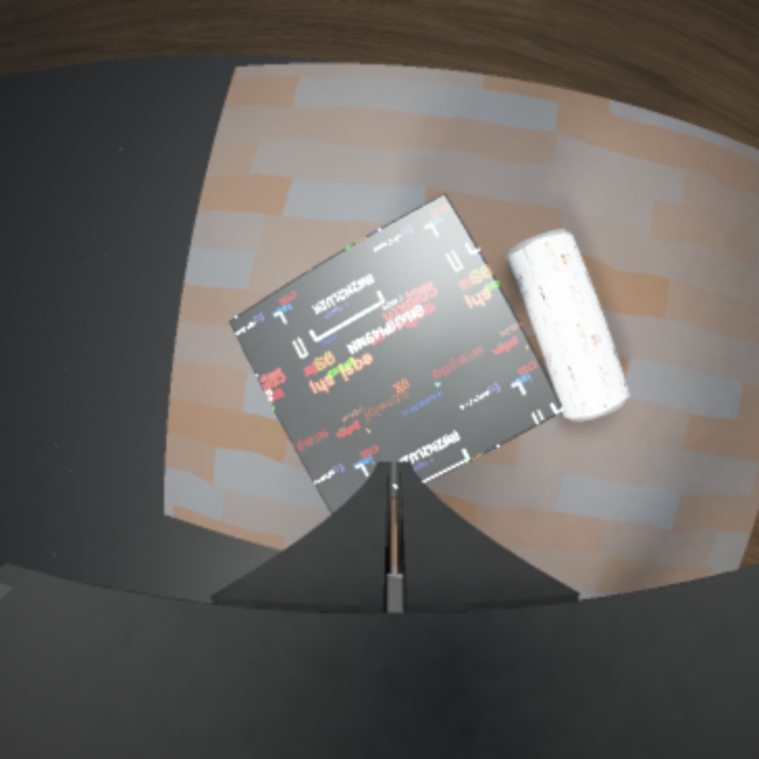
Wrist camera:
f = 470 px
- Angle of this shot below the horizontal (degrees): 80
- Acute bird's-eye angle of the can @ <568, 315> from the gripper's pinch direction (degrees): 70
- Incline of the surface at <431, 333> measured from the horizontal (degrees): 0
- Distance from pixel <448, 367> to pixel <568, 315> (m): 0.198
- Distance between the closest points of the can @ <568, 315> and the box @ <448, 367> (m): 0.034
